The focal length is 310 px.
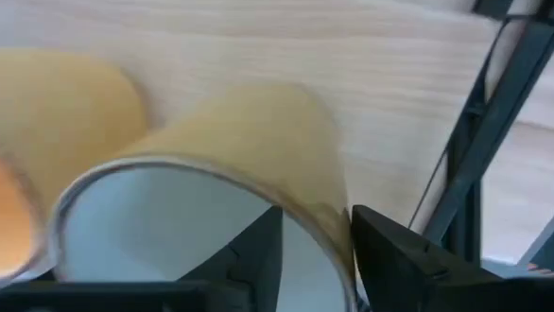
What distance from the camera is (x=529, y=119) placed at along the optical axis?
30.7 centimetres

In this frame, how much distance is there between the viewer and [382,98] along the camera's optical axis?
178 millimetres

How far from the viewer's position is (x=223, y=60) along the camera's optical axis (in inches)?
7.26

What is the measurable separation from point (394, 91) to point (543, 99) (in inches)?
9.27

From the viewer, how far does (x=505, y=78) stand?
0.437ft

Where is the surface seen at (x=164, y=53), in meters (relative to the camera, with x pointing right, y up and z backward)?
(-0.068, 0.062, -0.188)

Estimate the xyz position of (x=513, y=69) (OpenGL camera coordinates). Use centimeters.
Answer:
(10.5, 3.8, -13.1)

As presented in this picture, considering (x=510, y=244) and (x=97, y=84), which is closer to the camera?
(x=97, y=84)

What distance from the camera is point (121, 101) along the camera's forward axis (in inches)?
7.16

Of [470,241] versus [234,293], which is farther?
[470,241]

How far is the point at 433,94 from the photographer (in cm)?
17.2

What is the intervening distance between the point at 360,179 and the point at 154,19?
0.526 ft

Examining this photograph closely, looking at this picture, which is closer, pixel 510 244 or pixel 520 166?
pixel 520 166

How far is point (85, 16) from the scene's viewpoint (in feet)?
0.61

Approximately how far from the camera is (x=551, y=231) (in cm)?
36.5

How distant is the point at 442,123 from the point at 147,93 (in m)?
0.18

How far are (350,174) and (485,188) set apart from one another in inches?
9.64
